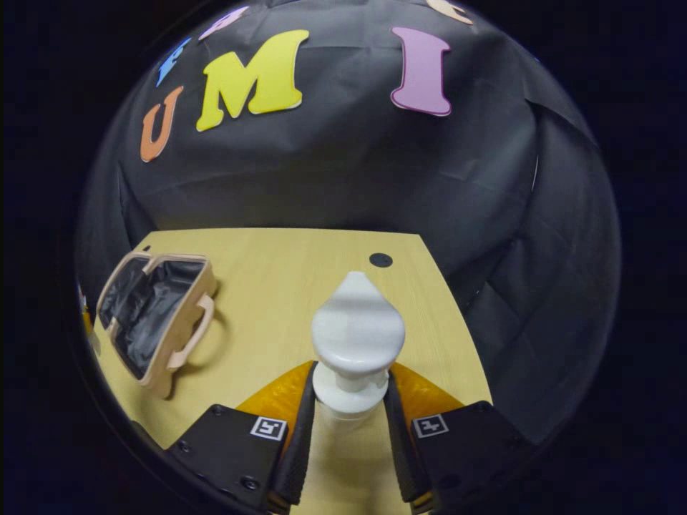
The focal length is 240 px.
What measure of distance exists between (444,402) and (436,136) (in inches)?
25.37

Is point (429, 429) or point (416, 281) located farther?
point (416, 281)

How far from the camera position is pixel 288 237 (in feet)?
2.051

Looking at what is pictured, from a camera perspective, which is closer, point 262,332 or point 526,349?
point 262,332

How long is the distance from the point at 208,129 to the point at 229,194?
25.2 centimetres

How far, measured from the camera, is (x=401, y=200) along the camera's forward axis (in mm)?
632

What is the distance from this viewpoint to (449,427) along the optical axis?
0.177 ft

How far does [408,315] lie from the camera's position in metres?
0.394

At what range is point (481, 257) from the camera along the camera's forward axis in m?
0.738

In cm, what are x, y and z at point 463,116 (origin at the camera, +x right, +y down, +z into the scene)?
(31.5, -44.1, 45.8)

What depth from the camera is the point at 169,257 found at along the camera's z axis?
1.365 ft

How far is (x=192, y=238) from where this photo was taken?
2.077ft

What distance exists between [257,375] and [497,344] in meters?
0.861

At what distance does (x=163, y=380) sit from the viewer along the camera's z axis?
0.224m

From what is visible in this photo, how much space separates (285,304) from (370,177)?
0.425m

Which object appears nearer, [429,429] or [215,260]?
[429,429]

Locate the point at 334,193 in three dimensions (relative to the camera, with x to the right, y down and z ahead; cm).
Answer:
(-2.4, -20.3, 62.8)

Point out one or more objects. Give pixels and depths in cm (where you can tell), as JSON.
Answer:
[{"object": "white pump bottle", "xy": [358, 336], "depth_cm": 7.7}, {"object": "suitcase", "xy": [154, 322]}]
